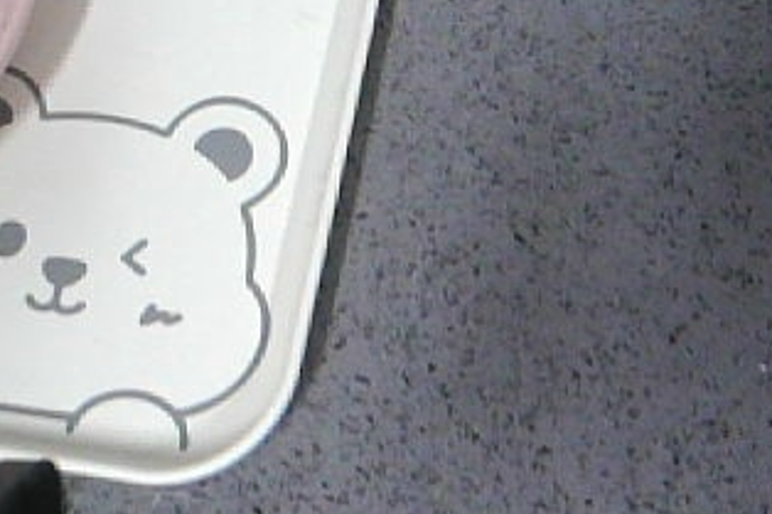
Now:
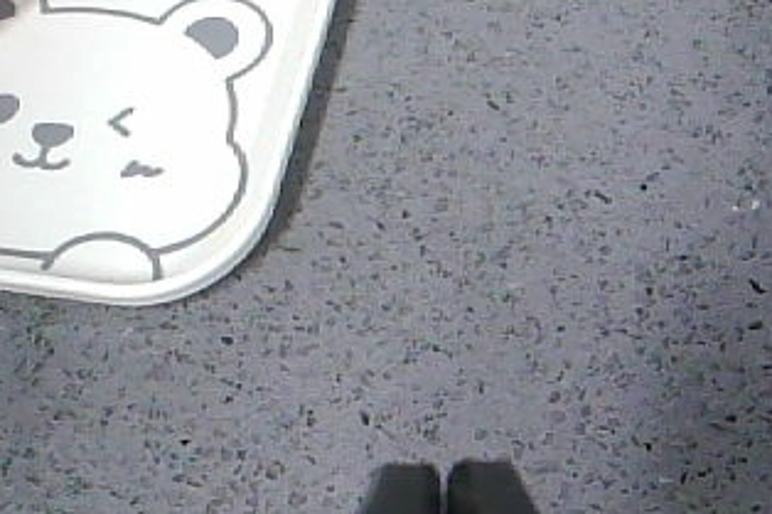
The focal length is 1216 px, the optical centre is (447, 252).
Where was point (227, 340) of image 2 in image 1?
[257, 511]
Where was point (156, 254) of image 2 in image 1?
[181, 417]
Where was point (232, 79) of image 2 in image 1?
[247, 206]
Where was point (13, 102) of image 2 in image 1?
[19, 231]
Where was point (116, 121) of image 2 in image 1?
[130, 257]
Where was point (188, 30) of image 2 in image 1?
[198, 144]
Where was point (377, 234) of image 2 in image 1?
[404, 390]
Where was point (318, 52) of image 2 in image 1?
[337, 174]
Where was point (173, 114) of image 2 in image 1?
[188, 248]
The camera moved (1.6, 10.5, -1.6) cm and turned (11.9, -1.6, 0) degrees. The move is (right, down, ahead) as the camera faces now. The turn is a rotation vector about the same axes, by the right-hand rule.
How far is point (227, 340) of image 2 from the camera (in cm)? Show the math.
Match in image 1: (257, 511)
Lens distortion: small
With the camera's turn undone = (257, 511) rotated by (-11.9, 1.6, 0) degrees = (280, 790)
Disparity in y = 790 − 340 = 450 px
Pixels from centre = 790 − 252 = 538 px
Depth = (focal length × move down − pixels from centre × move ahead) ÷ disparity = (1216 × 10.5 − 538 × (-1.6)) ÷ 450 = (12768 − (-860.8)) ÷ 450 = 13628.8 ÷ 450 = 30.3 cm
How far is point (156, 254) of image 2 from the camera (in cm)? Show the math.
Match in image 1: (181, 417)
Lens distortion: small
With the camera's turn undone = (181, 417) rotated by (-11.9, 1.6, 0) degrees = (204, 684)
Disparity in y = 684 − 254 = 430 px
Pixels from centre = 684 − 252 = 432 px
Depth = (focal length × move down − pixels from centre × move ahead) ÷ disparity = (1216 × 10.5 − 432 × (-1.6)) ÷ 430 = (12768 − (-691.2)) ÷ 430 = 13459.2 ÷ 430 = 31.3 cm
